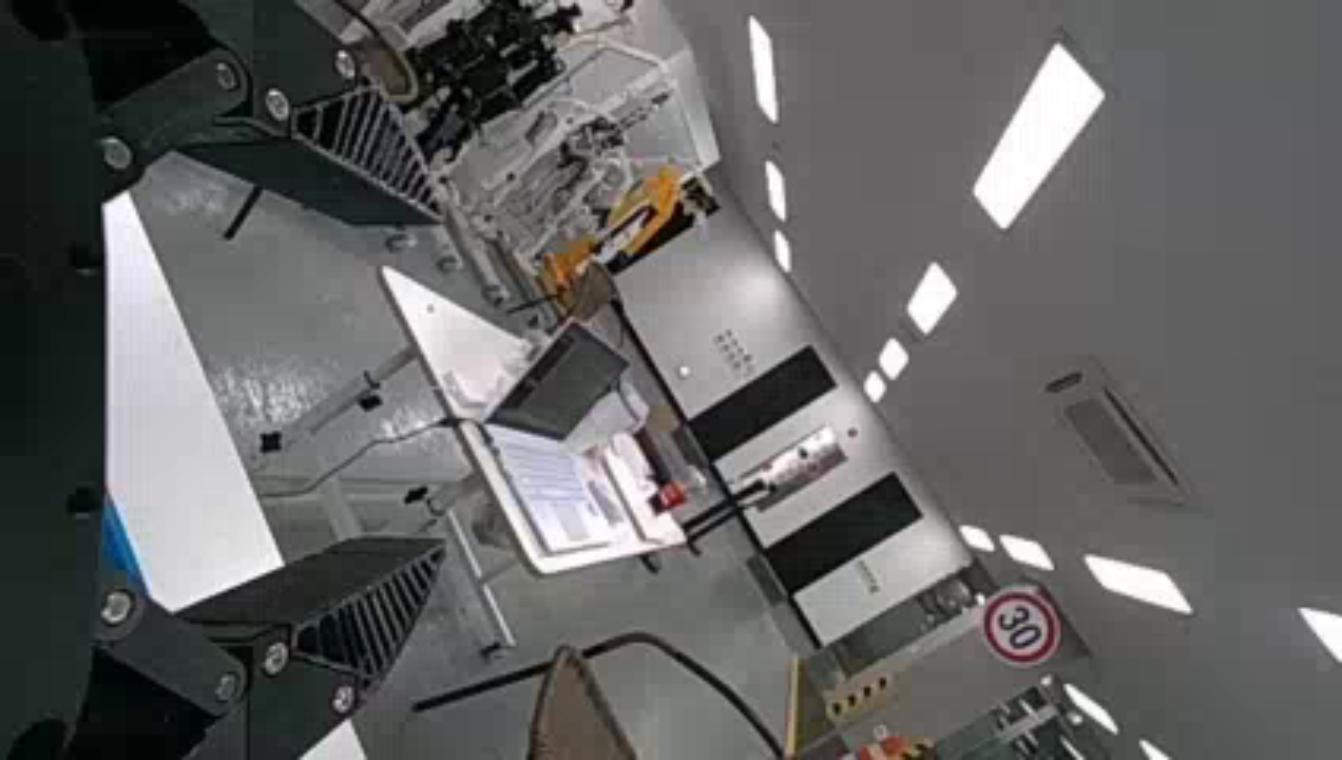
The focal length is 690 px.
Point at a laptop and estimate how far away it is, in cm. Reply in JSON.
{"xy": [571, 378], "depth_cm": 128.6}
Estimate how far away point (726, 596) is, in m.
6.571
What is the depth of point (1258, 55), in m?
1.818
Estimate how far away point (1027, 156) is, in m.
2.924
